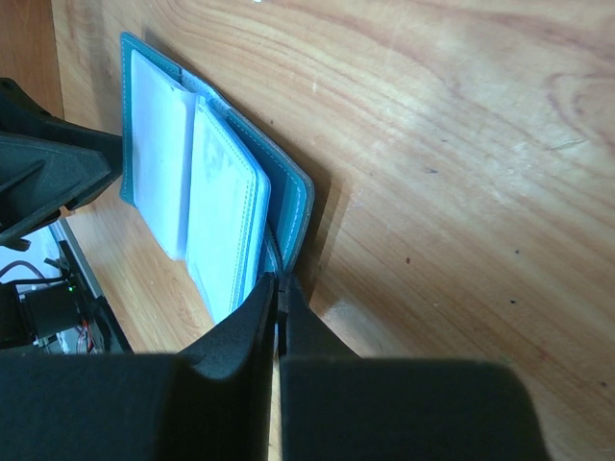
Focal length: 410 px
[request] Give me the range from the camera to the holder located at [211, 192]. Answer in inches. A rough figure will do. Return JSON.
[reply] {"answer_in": 7}
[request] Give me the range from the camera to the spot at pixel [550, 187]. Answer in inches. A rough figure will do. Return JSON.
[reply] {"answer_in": 3}
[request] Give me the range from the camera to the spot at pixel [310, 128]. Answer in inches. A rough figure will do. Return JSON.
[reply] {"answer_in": 5}
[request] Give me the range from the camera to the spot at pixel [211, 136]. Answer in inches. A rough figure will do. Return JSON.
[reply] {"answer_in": 6}
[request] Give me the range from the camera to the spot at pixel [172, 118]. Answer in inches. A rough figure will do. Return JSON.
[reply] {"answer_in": 7}
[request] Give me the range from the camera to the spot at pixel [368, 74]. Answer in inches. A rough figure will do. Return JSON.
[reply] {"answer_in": 4}
